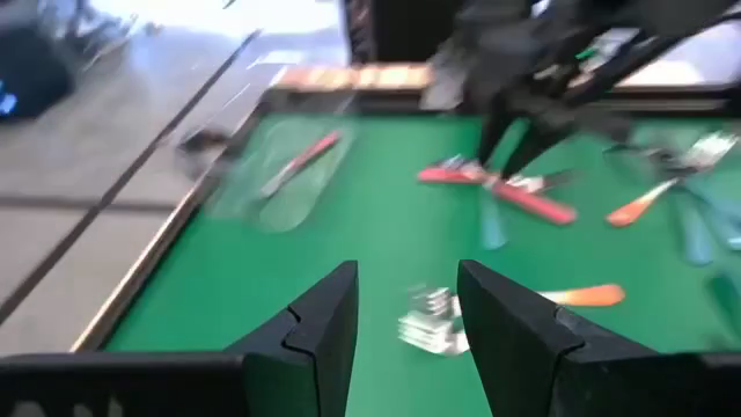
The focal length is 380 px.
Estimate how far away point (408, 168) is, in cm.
51.9
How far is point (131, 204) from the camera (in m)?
1.809
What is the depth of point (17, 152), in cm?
226.2
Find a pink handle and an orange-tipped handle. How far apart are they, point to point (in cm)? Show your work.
Pink handle: at (557, 213), depth ≈ 42.8 cm
Orange-tipped handle: at (600, 295), depth ≈ 35.7 cm
Gap in the image plane ≈ 7.9 cm
Depth gap = 42.8 - 35.7 = 7.1 cm
Straight-line distance = sqrt(gap in the image plane^2 + depth gap^2) = sqrt(7.9^2 + 7.1^2) = 10.6 cm
